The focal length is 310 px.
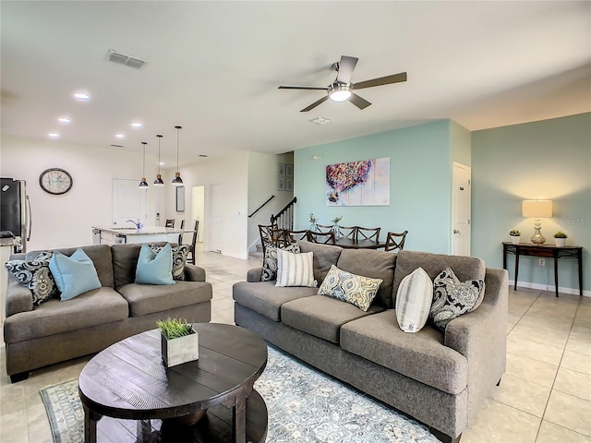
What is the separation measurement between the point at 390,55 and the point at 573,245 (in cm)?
439

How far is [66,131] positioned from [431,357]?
718cm

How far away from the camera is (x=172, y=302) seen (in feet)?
9.91

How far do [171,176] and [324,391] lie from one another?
10643mm

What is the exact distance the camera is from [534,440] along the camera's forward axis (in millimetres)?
1755

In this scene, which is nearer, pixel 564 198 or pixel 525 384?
pixel 525 384

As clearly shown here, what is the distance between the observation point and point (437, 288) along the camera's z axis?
6.92ft

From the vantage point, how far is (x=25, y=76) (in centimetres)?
345

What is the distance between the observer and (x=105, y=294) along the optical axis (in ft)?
9.23

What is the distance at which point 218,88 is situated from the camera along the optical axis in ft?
12.3

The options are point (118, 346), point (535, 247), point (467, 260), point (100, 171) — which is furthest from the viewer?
point (100, 171)

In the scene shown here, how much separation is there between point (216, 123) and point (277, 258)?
10.3 ft

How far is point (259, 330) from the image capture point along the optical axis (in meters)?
2.92

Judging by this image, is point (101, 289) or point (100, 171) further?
point (100, 171)

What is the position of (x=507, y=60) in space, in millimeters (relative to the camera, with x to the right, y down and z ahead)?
(2087, -1587, 3045)

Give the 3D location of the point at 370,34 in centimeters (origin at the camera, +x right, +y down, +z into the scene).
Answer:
(63, -157, 259)

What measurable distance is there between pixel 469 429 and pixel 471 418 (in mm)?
73

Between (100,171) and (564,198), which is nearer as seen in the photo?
(564,198)

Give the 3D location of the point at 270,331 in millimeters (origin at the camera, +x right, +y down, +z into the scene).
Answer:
(-229, 995, 2787)

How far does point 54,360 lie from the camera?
8.00ft

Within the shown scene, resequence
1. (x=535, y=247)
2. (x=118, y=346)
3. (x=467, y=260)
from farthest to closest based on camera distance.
(x=535, y=247), (x=467, y=260), (x=118, y=346)

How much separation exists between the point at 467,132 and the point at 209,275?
5539 mm

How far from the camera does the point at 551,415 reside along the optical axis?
77.7 inches
